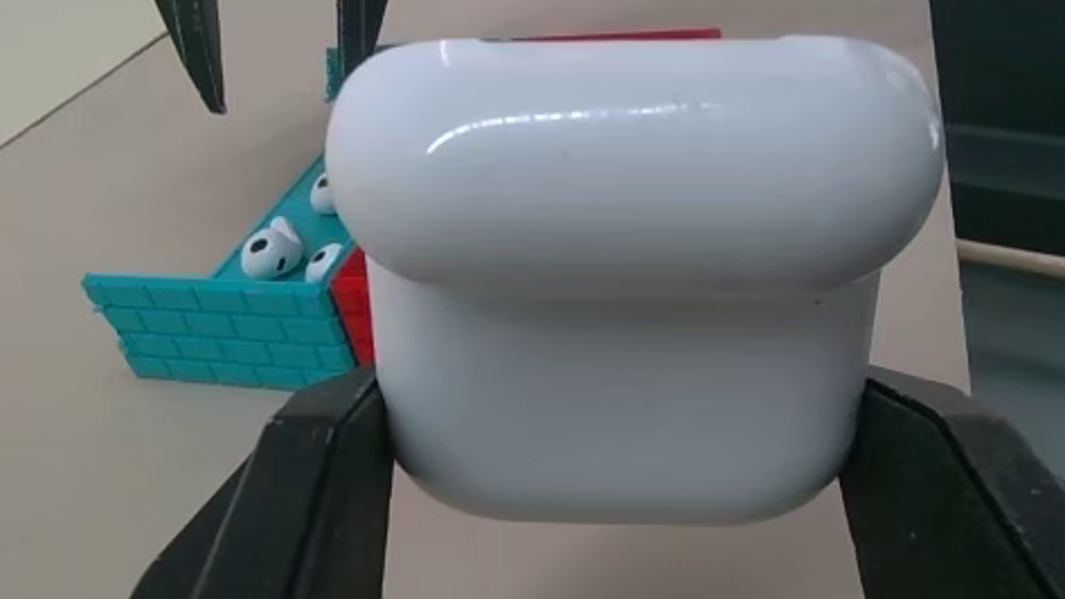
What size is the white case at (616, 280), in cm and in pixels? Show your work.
Physical size ≈ 4.5 cm
Opposite edges: (369, 284), (876, 277)
Apparent size = √((876 - 369)² + (284 - 277)²) = 507 px
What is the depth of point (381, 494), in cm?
9.1
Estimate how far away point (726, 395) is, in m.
0.08
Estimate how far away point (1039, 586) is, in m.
0.06
